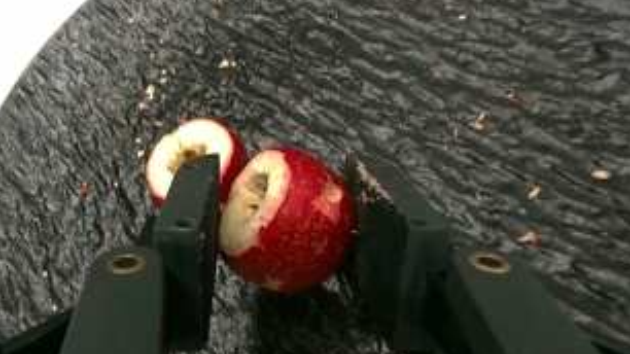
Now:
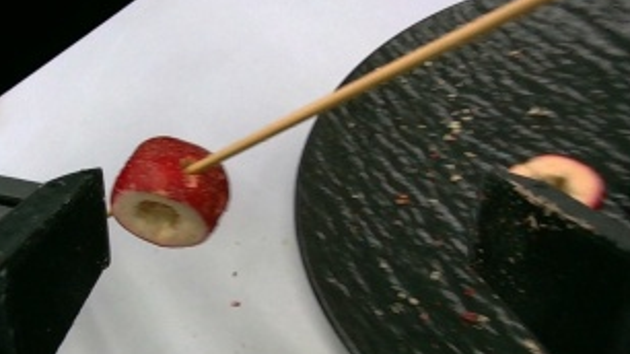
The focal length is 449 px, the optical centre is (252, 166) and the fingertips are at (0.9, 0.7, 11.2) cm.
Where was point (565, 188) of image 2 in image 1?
[205, 154]
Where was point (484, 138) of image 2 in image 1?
[177, 102]
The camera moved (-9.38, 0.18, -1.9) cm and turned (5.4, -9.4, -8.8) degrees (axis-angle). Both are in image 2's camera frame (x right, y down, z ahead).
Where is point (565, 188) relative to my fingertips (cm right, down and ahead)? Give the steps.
Same point in image 1: (205, 154)
Lens distortion: small
Without the rotation = (205, 154) rotated by (-5.4, 9.4, 8.8) degrees = (278, 195)
Shift in x = 278 - 565 = -287 px
Pixels from centre = 278 - 252 = 26 px
Depth = (focal length * move right - pixels from centre * move ahead) / shift = (449 * (-9.38) - 26 * (-1.9)) / (-287) = (-4211.62 - (-49.4)) / (-287) = -4162.22 / (-287) = 14.5 cm
Right of the camera = (x - centre x) * depth / focal length = (565 - 252) * 14.5 / 449 = 10.1 cm
Down from the camera = (y - centre y) * depth / focal length = (188 - 166) * 14.5 / 449 = 0.7 cm
Offset = (right, down, depth) - fingertips = (10.1, 0.7, 14.5) - (0.9, 0.7, 11.2) = (9.2, 0.0, 3.3) cm
Between the fingers? no
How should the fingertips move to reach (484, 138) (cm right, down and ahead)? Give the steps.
Same point in image 1: (177, 102)
Lens distortion: small
Without the rotation = (177, 102) rotated by (-5.4, 9.4, 8.8) degrees = (259, 140)
Shift in x = 259 - 484 = -225 px
Pixels from centre = 259 - 252 = 7 px
Depth = (focal length * move right - pixels from centre * move ahead) / shift = (449 * (-9.38) - 7 * (-1.9)) / (-225) = (-4211.62 - (-13.3)) / (-225) = -4198.32 / (-225) = 18.7 cm
Right of the camera = (x - centre x) * depth / focal length = (484 - 252) * 18.7 / 449 = 9.7 cm
Down from the camera = (y - centre y) * depth / focal length = (138 - 166) * 18.7 / 449 = -1.2 cm
Offset = (right, down, depth) - fingertips = (9.7, -1.2, 18.7) - (0.9, 0.7, 11.2) = (8.8, -1.9, 7.5) cm
Between the fingers? no
